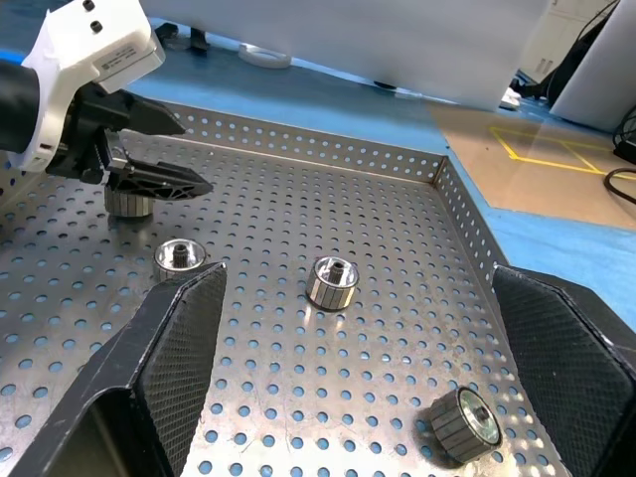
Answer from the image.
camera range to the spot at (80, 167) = 26cm.
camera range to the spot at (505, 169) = 57cm.
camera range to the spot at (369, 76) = 76cm.
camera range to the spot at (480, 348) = 30cm.
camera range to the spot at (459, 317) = 32cm.
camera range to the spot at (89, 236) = 30cm.
